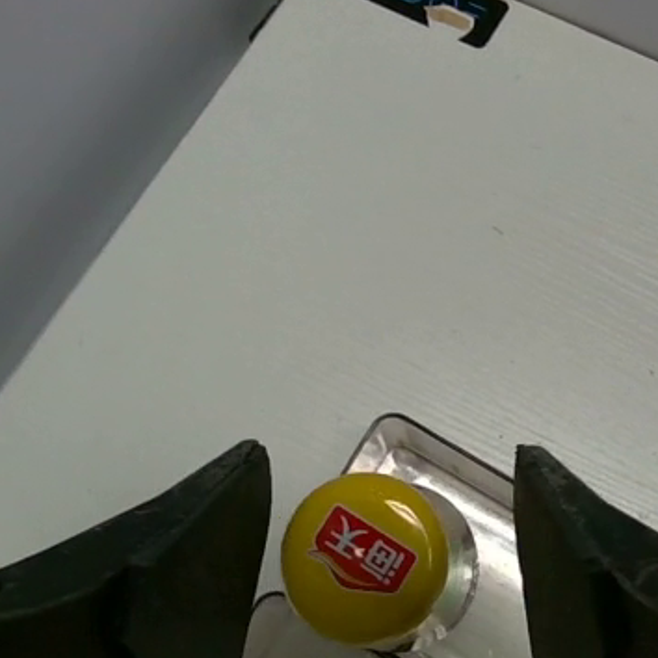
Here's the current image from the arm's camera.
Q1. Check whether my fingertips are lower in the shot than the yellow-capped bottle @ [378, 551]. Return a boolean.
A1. False

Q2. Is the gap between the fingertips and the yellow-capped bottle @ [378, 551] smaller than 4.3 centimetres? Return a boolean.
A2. True

